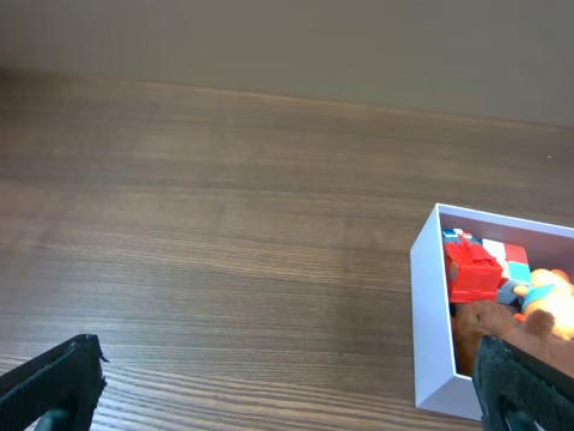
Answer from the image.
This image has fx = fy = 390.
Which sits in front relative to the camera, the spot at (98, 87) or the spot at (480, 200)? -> The spot at (480, 200)
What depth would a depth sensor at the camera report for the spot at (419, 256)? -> 44.8 cm
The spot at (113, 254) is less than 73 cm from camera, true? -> Yes
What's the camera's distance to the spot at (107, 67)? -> 68.6 cm
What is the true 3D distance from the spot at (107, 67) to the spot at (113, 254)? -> 39.9 cm
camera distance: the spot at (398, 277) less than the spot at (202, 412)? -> No
